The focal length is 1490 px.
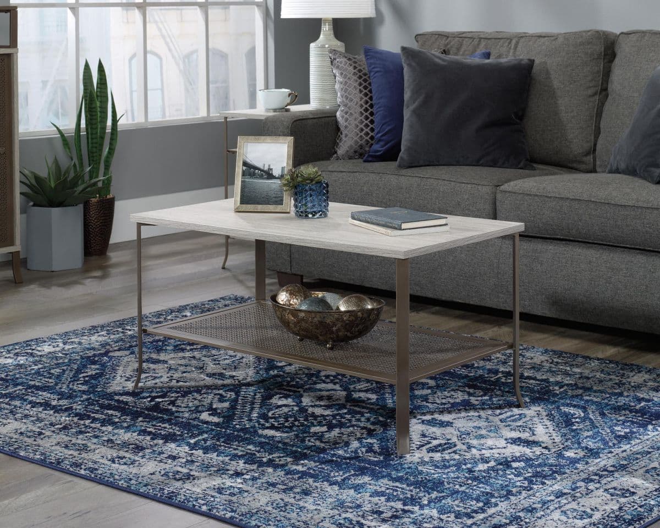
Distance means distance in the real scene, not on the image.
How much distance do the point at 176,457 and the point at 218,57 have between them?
4713 millimetres

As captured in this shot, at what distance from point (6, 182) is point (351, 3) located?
5.69ft

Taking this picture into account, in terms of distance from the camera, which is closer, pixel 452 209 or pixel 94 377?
pixel 94 377

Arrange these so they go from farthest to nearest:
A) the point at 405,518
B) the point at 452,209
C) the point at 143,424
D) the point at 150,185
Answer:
the point at 150,185 > the point at 452,209 > the point at 143,424 > the point at 405,518

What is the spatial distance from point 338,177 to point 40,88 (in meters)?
1.80

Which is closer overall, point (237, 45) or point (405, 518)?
point (405, 518)

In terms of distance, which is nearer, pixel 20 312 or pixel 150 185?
pixel 20 312

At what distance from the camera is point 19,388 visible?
3934 millimetres

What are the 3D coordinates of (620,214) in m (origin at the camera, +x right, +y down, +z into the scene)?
(0.85, -0.15, 4.39)

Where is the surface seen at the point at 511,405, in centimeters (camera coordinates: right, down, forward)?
(45, 35, 373)

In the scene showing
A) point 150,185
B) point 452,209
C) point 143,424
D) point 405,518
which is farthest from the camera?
point 150,185

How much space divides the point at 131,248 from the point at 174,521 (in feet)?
13.7

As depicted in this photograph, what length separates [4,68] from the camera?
5.60 metres

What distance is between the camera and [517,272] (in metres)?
3.66

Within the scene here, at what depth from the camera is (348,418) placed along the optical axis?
141 inches

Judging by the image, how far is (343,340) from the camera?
142 inches

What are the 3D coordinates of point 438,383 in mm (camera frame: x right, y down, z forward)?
(291, 321, 4003)

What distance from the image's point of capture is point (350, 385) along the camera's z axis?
3971 mm

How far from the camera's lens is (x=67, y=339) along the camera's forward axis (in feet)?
15.2

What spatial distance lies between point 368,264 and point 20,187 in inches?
67.6

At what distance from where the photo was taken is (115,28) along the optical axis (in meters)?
6.92

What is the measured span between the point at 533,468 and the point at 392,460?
0.98 ft

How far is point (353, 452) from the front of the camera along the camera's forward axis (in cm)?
327
